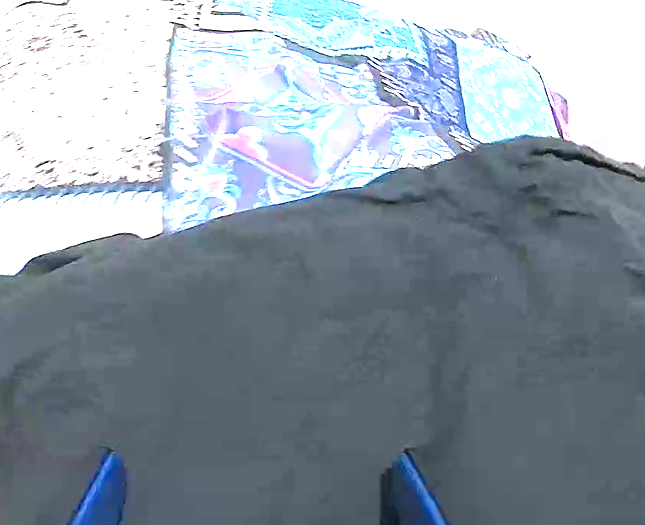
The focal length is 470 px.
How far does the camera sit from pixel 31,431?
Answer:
Somewhere near 11.6 centimeters.
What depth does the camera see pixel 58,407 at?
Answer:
It's roughly 12.2 centimeters from the lens.
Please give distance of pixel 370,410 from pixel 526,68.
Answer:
The distance is about 65.6 centimeters.
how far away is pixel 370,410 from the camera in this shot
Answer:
13.8 centimeters or so.
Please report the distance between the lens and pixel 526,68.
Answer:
It's roughly 61.5 centimeters from the lens.
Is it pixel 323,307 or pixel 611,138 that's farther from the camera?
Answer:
Pixel 611,138.
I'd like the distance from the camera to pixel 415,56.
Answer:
That's 48.7 centimeters.
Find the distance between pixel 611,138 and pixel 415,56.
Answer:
181.8 centimeters or so.
